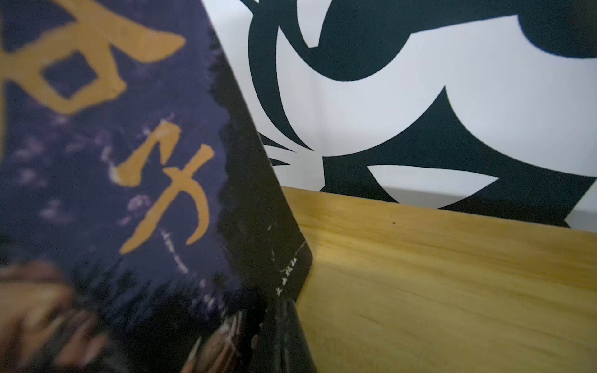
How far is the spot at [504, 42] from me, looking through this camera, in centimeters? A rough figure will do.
15

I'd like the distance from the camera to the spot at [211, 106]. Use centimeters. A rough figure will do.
7

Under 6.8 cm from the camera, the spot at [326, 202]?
No

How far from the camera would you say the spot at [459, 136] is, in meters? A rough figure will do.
0.19

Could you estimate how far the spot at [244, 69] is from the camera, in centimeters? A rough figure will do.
25

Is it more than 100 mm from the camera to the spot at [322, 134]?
Yes

